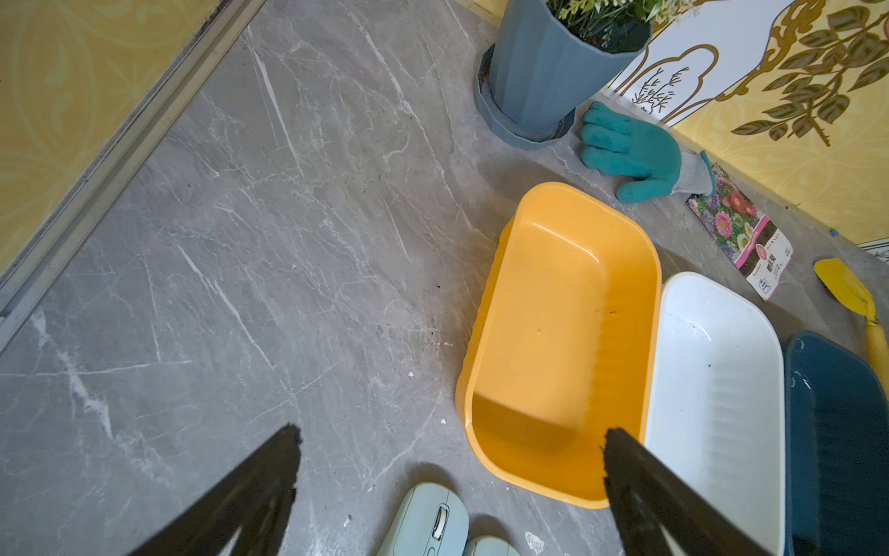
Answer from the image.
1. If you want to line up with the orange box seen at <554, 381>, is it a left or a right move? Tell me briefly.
Right for the orange box seen at <554, 381>.
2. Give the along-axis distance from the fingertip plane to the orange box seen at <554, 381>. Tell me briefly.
17.4cm.
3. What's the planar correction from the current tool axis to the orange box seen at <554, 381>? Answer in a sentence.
It's 11.0cm to the right and 15.1cm down.
